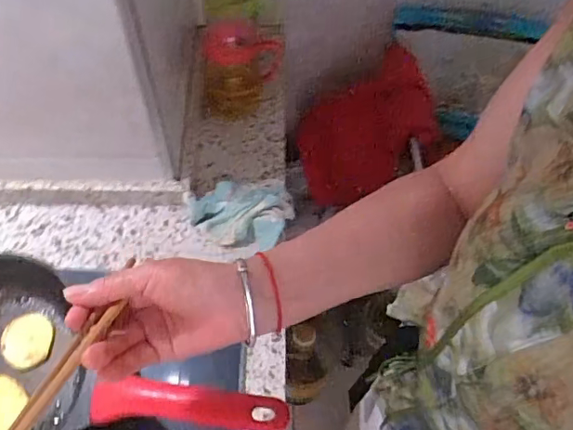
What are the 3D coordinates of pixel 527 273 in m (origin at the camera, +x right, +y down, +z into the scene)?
(0.123, 0.030, 0.279)

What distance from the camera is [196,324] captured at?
0.371 m

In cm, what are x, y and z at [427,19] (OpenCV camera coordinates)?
(23.1, -32.2, 88.6)

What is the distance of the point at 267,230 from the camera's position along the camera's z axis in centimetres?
71.4

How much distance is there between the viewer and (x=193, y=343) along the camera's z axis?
370 millimetres

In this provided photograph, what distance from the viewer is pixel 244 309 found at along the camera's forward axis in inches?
14.58

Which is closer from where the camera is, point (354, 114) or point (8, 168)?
point (8, 168)

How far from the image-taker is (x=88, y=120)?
0.616m

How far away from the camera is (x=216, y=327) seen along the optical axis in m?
0.367

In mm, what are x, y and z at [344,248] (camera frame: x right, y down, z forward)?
(43, 26, 406)

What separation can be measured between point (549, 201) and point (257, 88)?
637 millimetres

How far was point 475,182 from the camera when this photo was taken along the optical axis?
0.405m

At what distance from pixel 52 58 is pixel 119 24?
0.281ft

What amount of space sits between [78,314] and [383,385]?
12.94 inches

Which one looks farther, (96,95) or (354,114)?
(354,114)

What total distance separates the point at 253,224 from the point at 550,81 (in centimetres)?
47.1

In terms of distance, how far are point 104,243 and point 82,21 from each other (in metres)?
0.319

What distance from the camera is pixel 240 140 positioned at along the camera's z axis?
0.824m

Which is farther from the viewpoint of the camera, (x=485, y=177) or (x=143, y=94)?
(x=143, y=94)

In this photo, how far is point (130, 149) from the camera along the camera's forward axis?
0.660 meters

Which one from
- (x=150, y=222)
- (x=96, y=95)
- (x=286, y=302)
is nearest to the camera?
(x=286, y=302)

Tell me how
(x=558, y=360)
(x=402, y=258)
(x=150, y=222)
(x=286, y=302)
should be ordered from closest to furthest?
1. (x=558, y=360)
2. (x=286, y=302)
3. (x=402, y=258)
4. (x=150, y=222)

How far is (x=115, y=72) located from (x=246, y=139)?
29.2 centimetres
